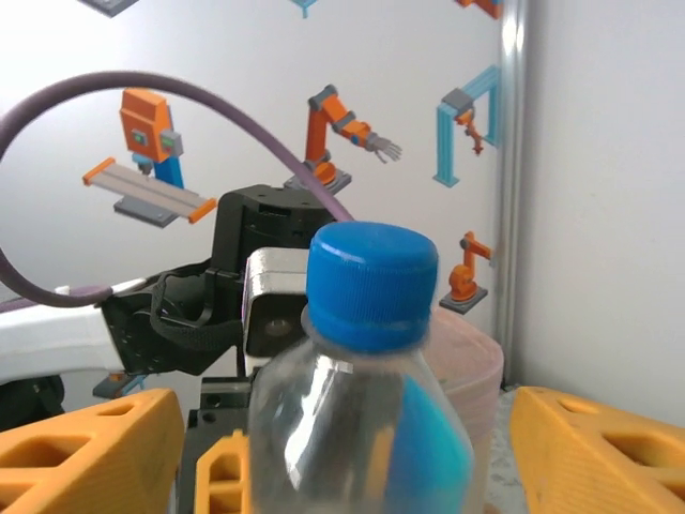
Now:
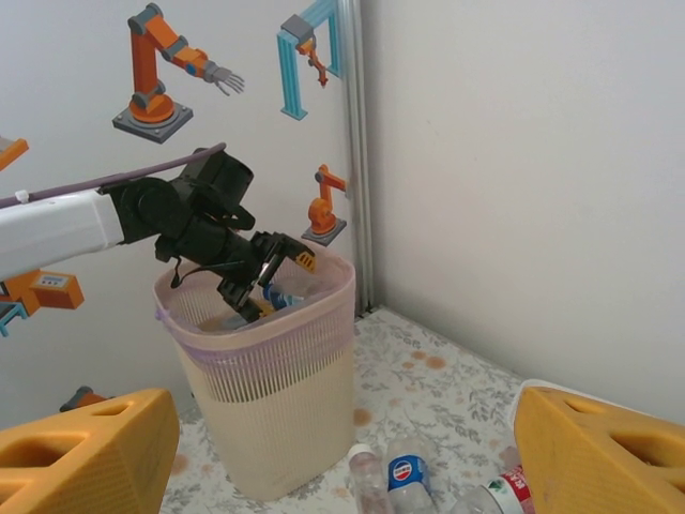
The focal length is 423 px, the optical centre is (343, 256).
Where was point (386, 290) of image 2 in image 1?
[525, 368]
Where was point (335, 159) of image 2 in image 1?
[483, 226]
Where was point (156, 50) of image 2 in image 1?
[328, 124]
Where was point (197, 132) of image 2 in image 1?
[352, 195]
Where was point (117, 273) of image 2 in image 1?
hidden
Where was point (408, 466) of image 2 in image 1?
out of view
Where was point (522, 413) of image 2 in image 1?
on the gripper
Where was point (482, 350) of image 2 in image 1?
hidden
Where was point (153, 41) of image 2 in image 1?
[326, 116]
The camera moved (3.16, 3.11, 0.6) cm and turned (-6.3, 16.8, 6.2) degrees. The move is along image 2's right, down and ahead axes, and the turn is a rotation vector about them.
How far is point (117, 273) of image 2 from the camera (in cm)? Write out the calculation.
In image 1: hidden, so can't triangulate
Depth by eye ≈ 70.1 cm
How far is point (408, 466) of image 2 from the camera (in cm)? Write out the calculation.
In image 1: out of view, so can't triangulate
Depth by eye ≈ 56.5 cm
